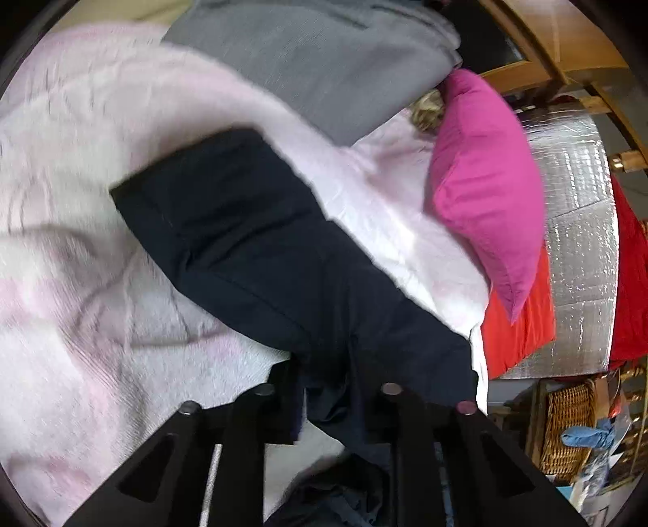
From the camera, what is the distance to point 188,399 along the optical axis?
111 millimetres

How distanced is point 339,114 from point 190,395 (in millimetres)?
280

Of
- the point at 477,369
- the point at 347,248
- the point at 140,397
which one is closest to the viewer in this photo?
the point at 140,397

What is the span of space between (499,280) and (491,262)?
0.216 ft

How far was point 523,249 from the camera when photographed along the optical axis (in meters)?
0.237

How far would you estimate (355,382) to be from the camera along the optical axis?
0.283 ft

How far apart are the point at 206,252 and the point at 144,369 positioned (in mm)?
70

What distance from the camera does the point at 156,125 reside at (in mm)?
120

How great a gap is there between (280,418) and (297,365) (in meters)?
0.030

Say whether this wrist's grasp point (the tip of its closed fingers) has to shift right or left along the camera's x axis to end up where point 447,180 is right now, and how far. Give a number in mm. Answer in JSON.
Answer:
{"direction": "right", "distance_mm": 122}

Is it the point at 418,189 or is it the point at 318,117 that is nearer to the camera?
the point at 318,117

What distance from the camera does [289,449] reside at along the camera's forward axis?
14.5 cm

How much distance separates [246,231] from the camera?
12.6 cm

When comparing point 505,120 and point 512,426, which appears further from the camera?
point 512,426

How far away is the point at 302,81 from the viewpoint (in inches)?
7.33

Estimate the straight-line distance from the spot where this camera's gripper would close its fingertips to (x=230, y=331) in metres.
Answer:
0.056

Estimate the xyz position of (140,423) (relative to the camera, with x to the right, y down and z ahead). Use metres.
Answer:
(-0.096, 0.076, 0.087)

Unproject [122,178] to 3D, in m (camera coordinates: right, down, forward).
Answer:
(-0.123, -0.061, 0.105)

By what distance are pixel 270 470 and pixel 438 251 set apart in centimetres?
35.2

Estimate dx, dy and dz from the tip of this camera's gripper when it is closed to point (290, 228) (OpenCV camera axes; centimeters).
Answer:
(-1.9, -6.4, 1.2)

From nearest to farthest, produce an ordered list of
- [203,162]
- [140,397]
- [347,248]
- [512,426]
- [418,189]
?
[140,397]
[203,162]
[347,248]
[418,189]
[512,426]

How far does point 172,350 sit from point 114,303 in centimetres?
4.0

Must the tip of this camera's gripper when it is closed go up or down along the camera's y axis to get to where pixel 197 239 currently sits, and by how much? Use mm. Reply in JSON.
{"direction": "up", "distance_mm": 54}

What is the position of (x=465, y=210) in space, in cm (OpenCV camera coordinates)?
(13.8, -6.7, 20.8)

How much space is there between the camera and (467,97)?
9.02 inches

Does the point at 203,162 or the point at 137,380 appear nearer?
the point at 137,380

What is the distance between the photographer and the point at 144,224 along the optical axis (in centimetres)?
10.3
